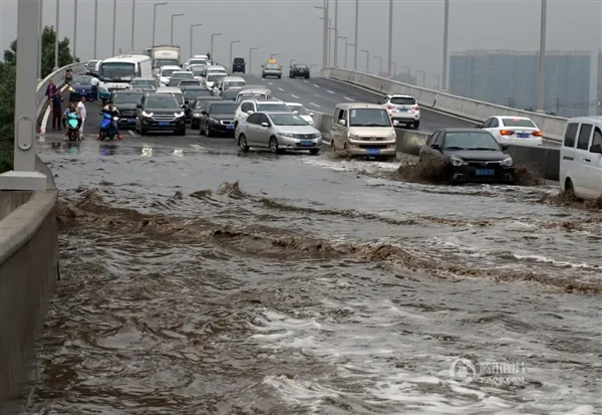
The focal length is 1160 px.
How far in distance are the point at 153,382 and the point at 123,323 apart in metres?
2.55

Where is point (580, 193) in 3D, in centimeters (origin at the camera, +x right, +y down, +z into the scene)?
(519, -26, 2159)

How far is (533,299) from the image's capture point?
13.1 m

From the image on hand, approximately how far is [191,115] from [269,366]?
42328mm

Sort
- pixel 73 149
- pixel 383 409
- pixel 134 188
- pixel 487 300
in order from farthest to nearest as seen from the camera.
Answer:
pixel 73 149, pixel 134 188, pixel 487 300, pixel 383 409

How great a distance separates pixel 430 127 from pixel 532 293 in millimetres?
40228

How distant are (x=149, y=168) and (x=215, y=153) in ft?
20.5

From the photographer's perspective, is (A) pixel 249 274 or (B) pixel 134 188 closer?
(A) pixel 249 274

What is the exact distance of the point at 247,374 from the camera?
9.52 meters

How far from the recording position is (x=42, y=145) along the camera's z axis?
39.2m

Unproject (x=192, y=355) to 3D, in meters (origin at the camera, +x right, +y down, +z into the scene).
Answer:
(-0.97, 1.31, 10.35)

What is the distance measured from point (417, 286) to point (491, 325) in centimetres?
251

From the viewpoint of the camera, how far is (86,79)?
6688cm

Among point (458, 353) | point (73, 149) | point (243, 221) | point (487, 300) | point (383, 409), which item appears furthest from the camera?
point (73, 149)

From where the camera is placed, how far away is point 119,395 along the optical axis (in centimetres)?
894

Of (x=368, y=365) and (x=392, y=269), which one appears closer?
(x=368, y=365)

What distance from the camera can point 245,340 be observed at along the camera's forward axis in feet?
35.9

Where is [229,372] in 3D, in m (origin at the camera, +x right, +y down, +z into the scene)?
(-0.59, 1.36, 9.63)

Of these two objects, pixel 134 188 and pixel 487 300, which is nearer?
pixel 487 300

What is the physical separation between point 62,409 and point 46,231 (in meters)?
3.57

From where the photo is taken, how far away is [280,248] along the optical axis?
17484mm

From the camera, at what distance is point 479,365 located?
32.2 feet

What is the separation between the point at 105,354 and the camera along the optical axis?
10.4m
